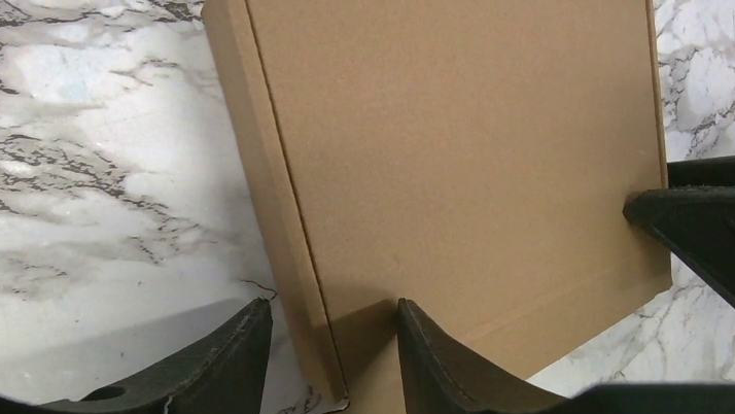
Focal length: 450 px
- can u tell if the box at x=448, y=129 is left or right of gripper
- right
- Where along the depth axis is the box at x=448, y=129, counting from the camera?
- 15.7 cm
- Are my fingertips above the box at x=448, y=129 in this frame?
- no
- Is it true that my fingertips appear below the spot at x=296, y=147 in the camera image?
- yes
